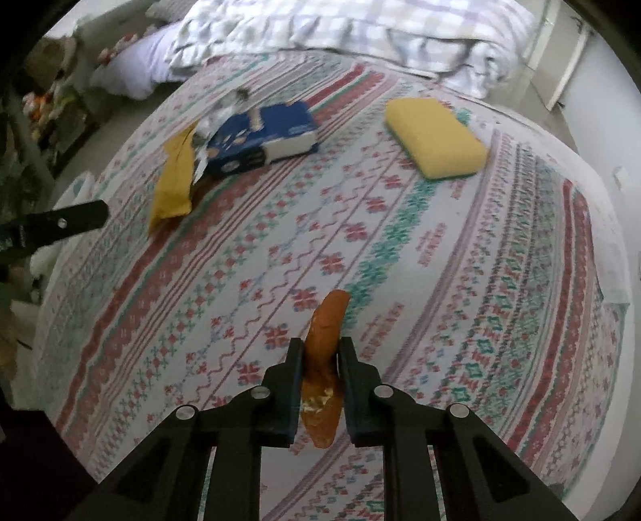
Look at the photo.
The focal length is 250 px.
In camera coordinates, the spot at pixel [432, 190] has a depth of 178 millimetres.
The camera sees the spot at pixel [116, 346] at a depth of 135 millimetres.
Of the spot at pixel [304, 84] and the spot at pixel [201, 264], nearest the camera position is the spot at pixel [201, 264].
